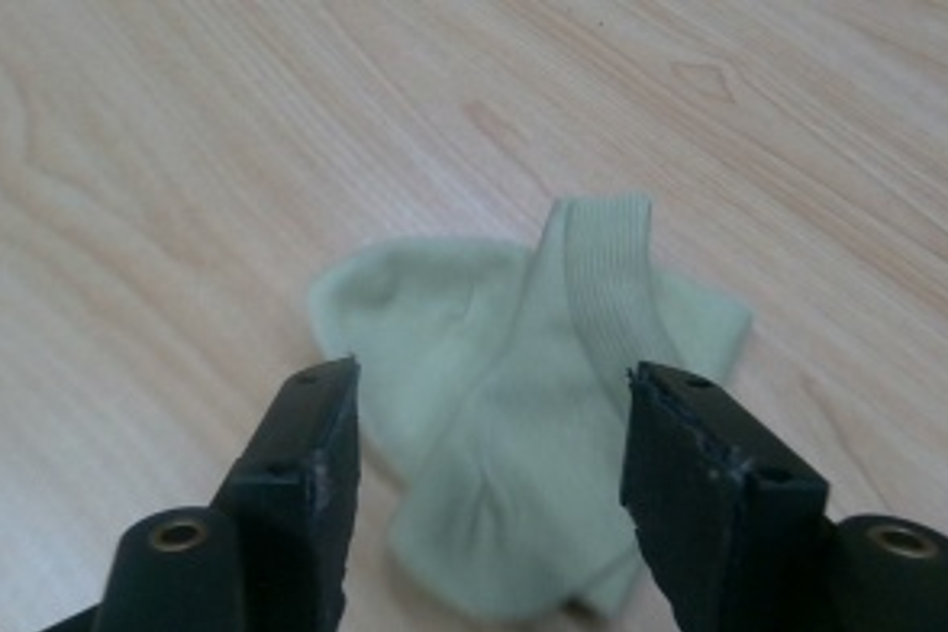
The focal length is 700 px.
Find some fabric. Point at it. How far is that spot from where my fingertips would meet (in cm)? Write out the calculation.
Where the fingertips would meet: pixel (479, 440), depth ≈ 11.2 cm
Fabric: pixel (498, 330), depth ≈ 16.0 cm
Forward = object depth - fingertip depth = 16.0 - 11.2 = 4.8 cm
Right of the fingertips ≈ 0.8 cm
Down from the fingertips ≈ -2.1 cm
Straight-line distance = √(forward² + right² + down²) = √(4.8² + 0.8² + (-2.1)²) = 5.3 cm
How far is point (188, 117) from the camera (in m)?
0.204
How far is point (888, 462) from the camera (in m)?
0.159
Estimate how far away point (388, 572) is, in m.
0.154
